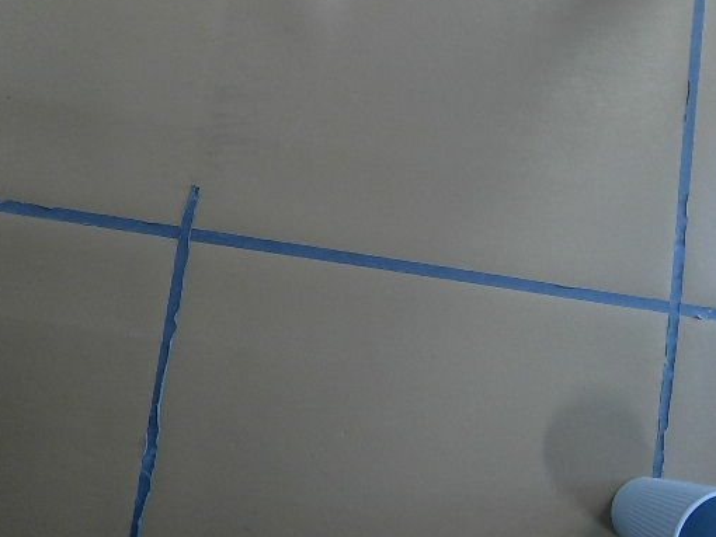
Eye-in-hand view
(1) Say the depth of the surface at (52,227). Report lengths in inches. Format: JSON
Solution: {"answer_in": 19.3}
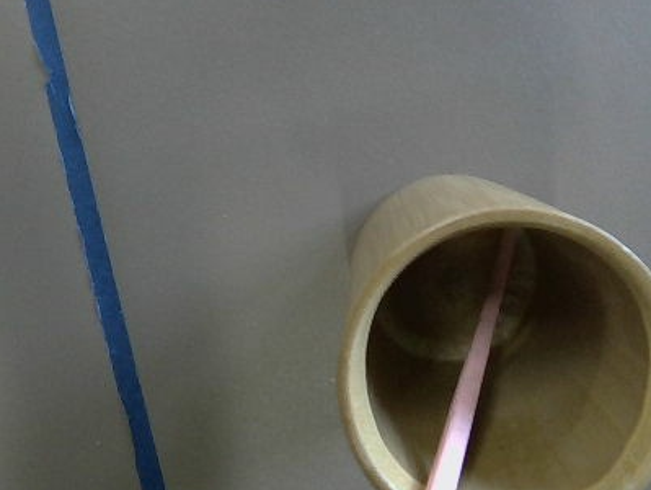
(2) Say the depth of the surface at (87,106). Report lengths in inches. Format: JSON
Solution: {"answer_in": 11.8}
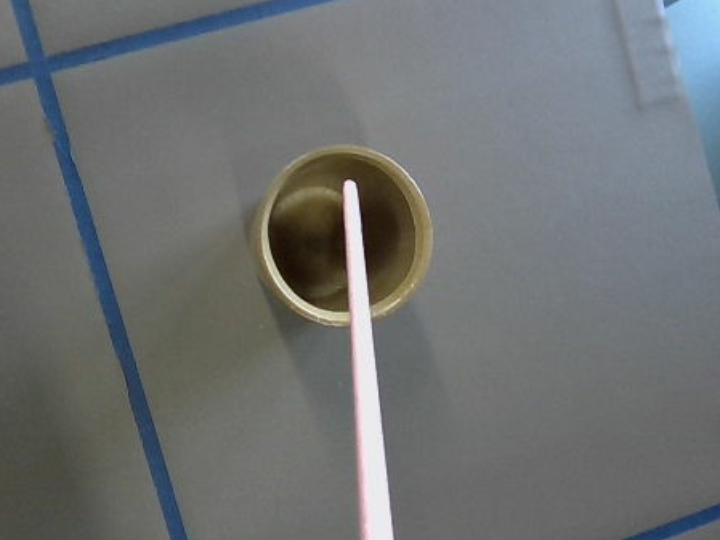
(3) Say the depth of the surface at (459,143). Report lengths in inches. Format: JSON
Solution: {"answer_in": 18.9}
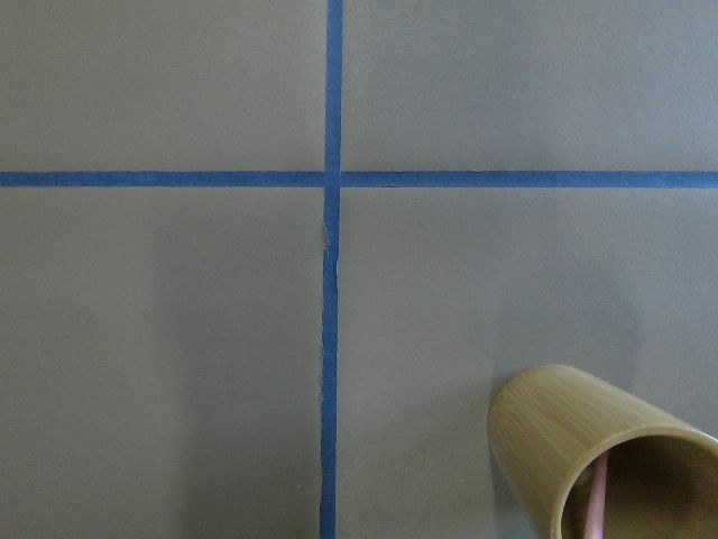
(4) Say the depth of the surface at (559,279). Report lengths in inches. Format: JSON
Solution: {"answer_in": 12.6}
